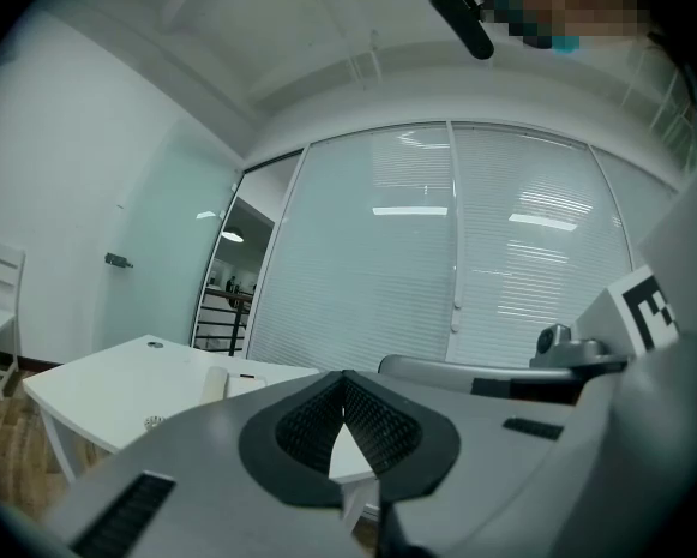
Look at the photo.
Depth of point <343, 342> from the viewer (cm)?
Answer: Around 77.5 cm
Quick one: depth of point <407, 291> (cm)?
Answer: Around 72.5 cm
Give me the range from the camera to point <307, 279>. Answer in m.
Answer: Around 0.929 m
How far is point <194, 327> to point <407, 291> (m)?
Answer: Around 1.752 m
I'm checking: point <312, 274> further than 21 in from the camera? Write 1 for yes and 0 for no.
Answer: 1
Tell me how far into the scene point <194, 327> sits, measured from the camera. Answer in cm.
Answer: Around 127.7 cm
